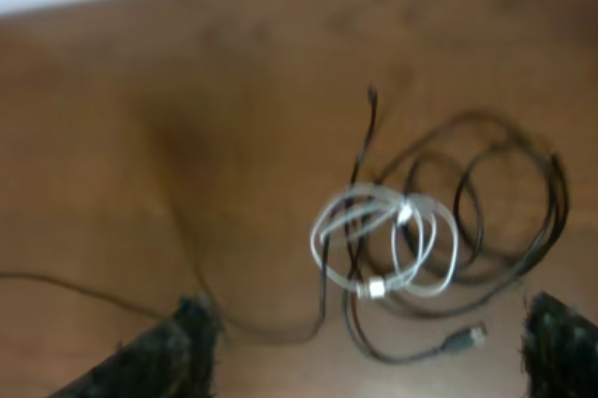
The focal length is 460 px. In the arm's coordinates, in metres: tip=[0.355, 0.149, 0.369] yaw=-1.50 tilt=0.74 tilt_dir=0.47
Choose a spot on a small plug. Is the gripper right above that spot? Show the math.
Small plug: pixel (470, 336)
Spot straight below the gripper: (491, 300)
Error right in the image ≈ -0.021 m
Error up in the image ≈ -0.034 m
Image right, in the arm's axes = (cos(yaw), sin(yaw)) = (cos(-1.50), sin(-1.50)) = (0.071, -0.997)
Image up, in the arm's axes = (-sin(yaw), cos(yaw)) = (0.997, 0.071)
Move = error right · image right + error up · image up = -0.021 · (0.071, -0.997) + (-0.034) · (0.997, 0.071) = (-0.035, 0.019) m
Goal = tip + move = (0.355, 0.149) + (-0.035, 0.019) = (0.320, 0.168) m
Length of the move = √((-0.035)² + 0.019²) = 0.040 m
Lined up (within 0.02 m)? 0.040 ≥ 0.02, so no
